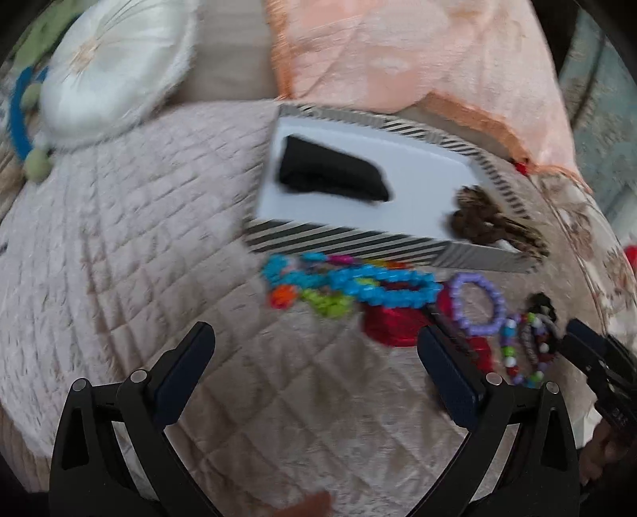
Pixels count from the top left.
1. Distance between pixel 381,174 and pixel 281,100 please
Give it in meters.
Around 0.311 meters
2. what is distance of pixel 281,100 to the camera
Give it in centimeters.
Around 39.5 centimeters
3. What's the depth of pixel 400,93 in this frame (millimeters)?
Around 365 millimeters
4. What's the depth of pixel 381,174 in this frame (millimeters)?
Around 223 millimeters
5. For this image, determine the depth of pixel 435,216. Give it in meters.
Around 0.234 meters
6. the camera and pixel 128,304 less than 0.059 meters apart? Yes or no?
No
